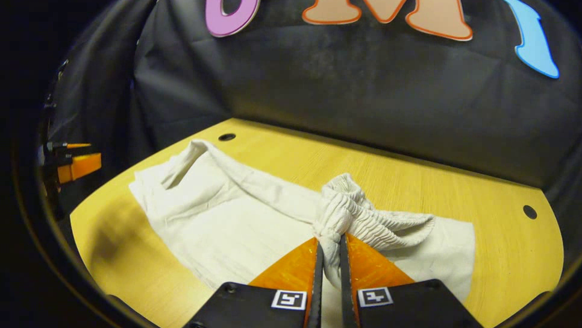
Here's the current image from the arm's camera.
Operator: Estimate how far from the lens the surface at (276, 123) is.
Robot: ~63.1 centimeters
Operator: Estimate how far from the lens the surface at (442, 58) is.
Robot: ~24.7 centimeters
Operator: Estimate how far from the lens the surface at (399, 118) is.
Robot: ~41.4 centimeters
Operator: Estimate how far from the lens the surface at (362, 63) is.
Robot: ~36.6 centimeters
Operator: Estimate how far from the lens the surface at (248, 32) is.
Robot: ~42.4 centimeters
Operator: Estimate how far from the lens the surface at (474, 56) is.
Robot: ~19.4 centimeters
